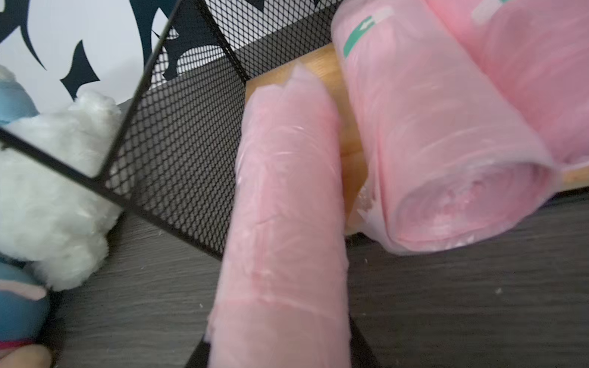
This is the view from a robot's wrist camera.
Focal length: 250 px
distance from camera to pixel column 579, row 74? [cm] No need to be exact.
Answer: about 8 cm
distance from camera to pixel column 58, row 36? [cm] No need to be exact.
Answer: about 32 cm
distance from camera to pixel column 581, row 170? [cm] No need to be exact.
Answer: about 10 cm
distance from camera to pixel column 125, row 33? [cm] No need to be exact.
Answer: about 32 cm
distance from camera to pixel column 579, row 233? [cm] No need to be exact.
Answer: about 10 cm
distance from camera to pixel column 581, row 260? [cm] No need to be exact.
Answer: about 10 cm
